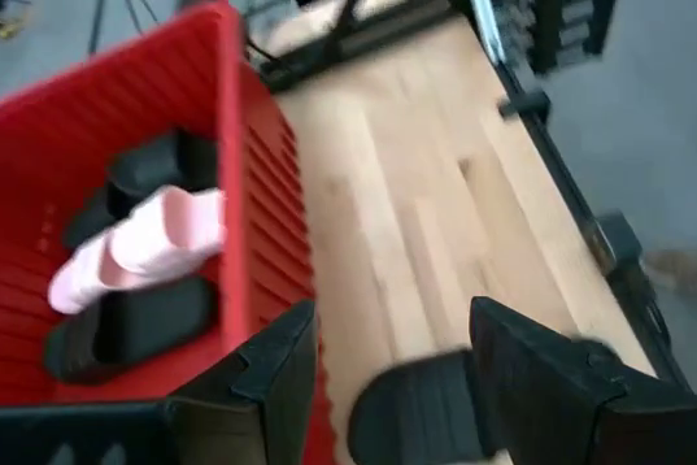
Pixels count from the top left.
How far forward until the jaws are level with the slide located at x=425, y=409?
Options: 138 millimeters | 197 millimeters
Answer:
197 millimeters
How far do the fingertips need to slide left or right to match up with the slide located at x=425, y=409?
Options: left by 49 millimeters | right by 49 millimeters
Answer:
right by 49 millimeters
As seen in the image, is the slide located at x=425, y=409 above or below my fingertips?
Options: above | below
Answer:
below
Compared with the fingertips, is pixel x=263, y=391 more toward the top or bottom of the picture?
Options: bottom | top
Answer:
bottom
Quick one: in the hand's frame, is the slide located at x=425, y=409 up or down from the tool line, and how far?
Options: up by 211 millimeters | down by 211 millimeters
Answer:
down by 211 millimeters
